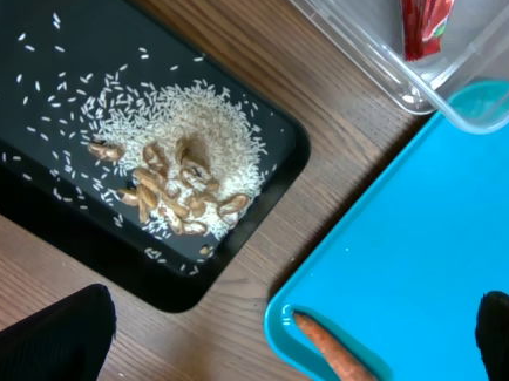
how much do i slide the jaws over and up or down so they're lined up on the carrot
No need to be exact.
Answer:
Just 0.03 m right and 0.22 m down.
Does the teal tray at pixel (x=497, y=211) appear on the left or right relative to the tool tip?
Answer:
right
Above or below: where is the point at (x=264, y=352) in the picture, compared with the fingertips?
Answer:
In the picture, the point at (x=264, y=352) is below the fingertips.
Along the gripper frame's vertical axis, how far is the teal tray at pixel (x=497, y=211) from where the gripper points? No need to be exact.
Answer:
Shift 0.10 m down.
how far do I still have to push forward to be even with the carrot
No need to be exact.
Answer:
About 0.16 m, forward only.
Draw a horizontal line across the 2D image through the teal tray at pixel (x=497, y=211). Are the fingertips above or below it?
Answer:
The fingertips appear below the teal tray at pixel (x=497, y=211) in the 2D image.
